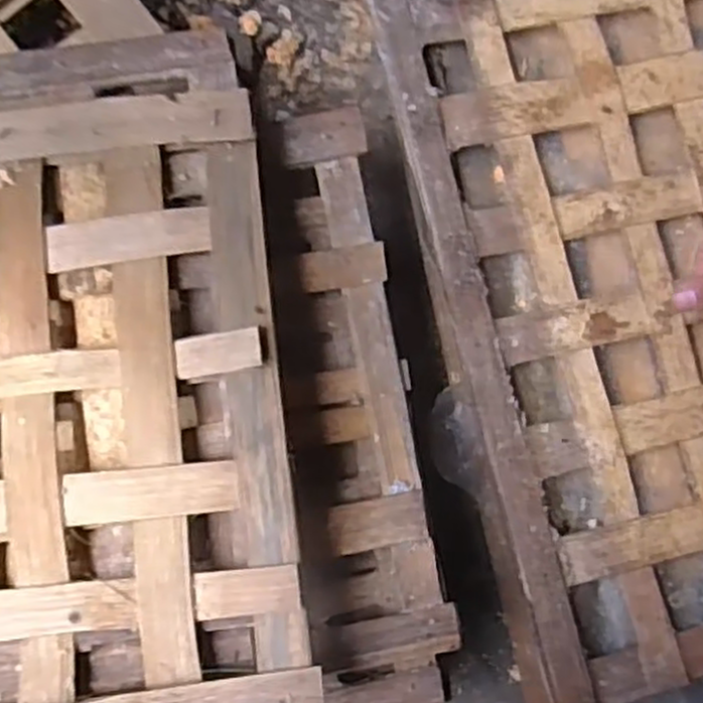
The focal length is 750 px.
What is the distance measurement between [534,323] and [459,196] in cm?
9.5

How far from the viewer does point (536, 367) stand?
19.39 inches

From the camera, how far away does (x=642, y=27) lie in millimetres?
525

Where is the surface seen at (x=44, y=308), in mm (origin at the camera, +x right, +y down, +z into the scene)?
(-164, -20, 464)

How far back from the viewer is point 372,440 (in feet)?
1.51

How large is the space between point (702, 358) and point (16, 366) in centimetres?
42.0

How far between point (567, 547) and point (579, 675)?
8.0 cm

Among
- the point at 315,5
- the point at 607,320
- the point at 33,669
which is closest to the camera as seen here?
the point at 33,669

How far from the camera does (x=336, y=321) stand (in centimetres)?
49.0

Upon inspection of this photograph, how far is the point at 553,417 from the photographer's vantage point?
0.48 m

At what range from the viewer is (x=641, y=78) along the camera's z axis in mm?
511

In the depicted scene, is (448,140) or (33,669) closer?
(33,669)

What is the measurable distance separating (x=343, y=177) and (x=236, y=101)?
73mm

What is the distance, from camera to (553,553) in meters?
0.45

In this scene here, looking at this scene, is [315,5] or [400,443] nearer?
[400,443]

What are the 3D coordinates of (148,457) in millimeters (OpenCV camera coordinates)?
(-109, 62, 443)

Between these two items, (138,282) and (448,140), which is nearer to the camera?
(138,282)

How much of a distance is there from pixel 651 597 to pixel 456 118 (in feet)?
1.11

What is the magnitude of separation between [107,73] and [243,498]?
0.26 metres

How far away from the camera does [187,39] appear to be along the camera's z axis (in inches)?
18.96

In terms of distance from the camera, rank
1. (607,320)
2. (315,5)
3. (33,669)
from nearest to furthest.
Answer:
(33,669)
(607,320)
(315,5)

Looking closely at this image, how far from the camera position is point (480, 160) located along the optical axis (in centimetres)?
51.9

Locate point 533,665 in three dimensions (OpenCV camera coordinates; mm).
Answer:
(118, 204, 451)
